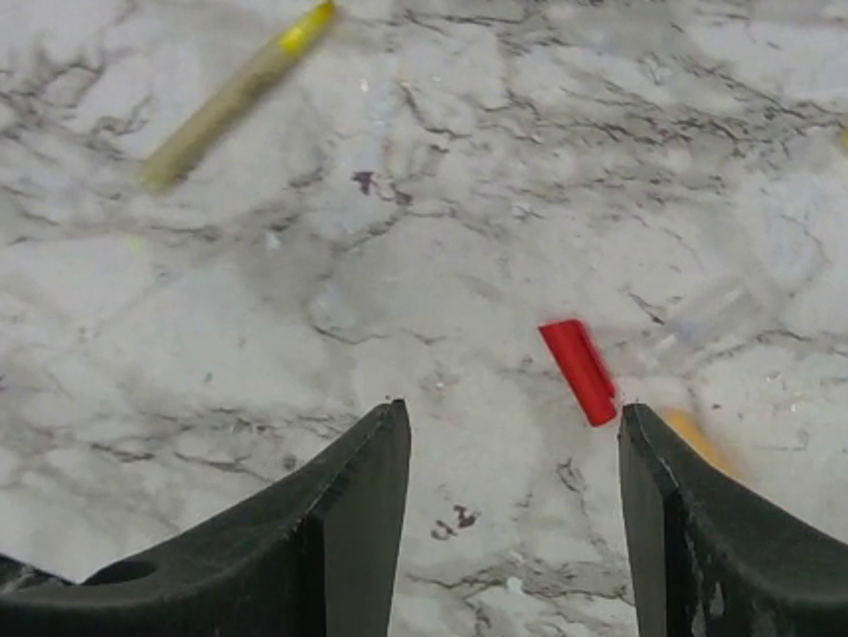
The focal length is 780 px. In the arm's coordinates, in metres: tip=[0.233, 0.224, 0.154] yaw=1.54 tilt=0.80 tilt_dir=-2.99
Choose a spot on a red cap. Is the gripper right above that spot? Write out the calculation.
Red cap: pixel (568, 341)
Going straight down, the gripper lands at: (596, 343)
Offset right in the picture ≈ -0.010 m
Offset up in the picture ≈ 0.001 m
Picture right, in the arm's axes = (cos(yaw), sin(yaw)) = (cos(1.54), sin(1.54)) = (0.031, 1.000)
Picture up, in the arm's axes = (-sin(yaw), cos(yaw)) = (-1.000, 0.031)
Move = offset right × picture right + offset up × picture up = -0.010 × (0.031, 1.000) + 0.001 × (-1.000, 0.031) = (-0.001, -0.010) m
Goal = tip + move = (0.233, 0.224) + (-0.001, -0.010) = (0.232, 0.214) m
Distance to move = √((-0.001)² + (-0.010)²) = 0.010 m
Lined up (within 0.02 m)? 0.010 < 0.02, so yes
